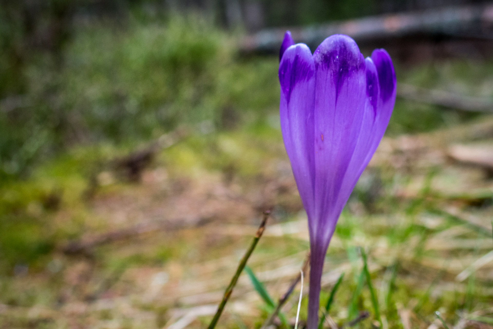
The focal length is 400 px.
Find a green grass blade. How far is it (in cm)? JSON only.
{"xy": [370, 286], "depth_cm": 10.8}
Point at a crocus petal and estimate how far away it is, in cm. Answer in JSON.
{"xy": [335, 124], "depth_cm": 8.2}
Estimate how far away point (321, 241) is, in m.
0.089
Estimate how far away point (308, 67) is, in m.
0.082
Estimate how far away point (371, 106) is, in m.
0.083
